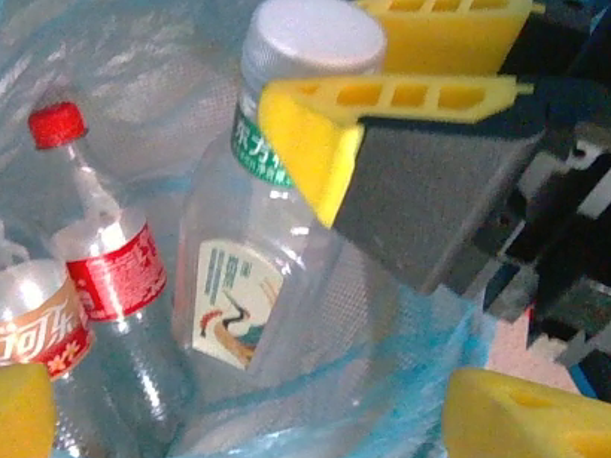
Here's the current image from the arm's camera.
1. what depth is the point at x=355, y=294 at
Somewhere near 31.6 centimetres.
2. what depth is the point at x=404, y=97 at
Somewhere near 14.5 centimetres.
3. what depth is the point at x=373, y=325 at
Somewhere near 29.7 centimetres.
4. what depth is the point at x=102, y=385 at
Somewhere near 36.6 centimetres.
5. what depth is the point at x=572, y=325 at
Somewhere near 14.7 centimetres.
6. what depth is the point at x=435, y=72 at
Somewhere near 18.1 centimetres.
